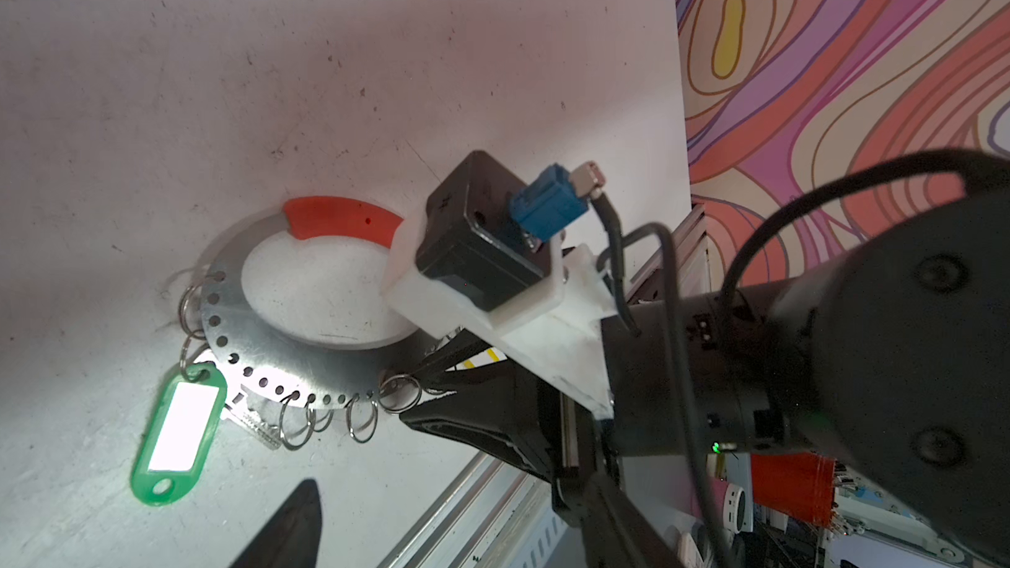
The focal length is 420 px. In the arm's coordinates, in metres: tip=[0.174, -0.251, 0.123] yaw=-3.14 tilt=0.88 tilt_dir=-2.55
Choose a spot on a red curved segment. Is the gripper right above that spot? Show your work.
Red curved segment: pixel (320, 215)
Where the gripper would land: (251, 392)
Offset right in the image ≈ 0.031 m
Offset up in the image ≈ 0.071 m
Image right, in the arm's axes = (cos(yaw), sin(yaw)) = (cos(-3.14), sin(-3.14)) = (-1.000, -0.002)
Image up, in the arm's axes = (-sin(yaw), cos(yaw)) = (0.002, -1.000)
Move = offset right · image right + offset up · image up = 0.031 · (-1.000, -0.002) + 0.071 · (0.002, -1.000) = (-0.031, -0.071) m
Goal = tip + move = (0.174, -0.251) + (-0.031, -0.071) = (0.143, -0.322) m
Length of the move = √((-0.031)² + (-0.071)²) = 0.077 m
Lined up (within 0.02 m)? 0.077 ≥ 0.02, so no
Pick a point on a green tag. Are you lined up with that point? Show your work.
Green tag: pixel (184, 424)
Where the gripper would land: (251, 392)
Offset right in the image ≈ -0.025 m
Offset up in the image ≈ -0.005 m
Image right, in the arm's axes = (cos(yaw), sin(yaw)) = (cos(-3.14), sin(-3.14)) = (-1.000, -0.002)
Image up, in the arm's axes = (-sin(yaw), cos(yaw)) = (0.002, -1.000)
Move = offset right · image right + offset up · image up = -0.025 · (-1.000, -0.002) + (-0.005) · (0.002, -1.000) = (0.025, 0.005) m
Goal = tip + move = (0.174, -0.251) + (0.025, 0.005) = (0.199, -0.246) m
Length of the move = √(0.025² + 0.005²) = 0.025 m
Lined up (within 0.02 m)? 0.025 ≥ 0.02, so no
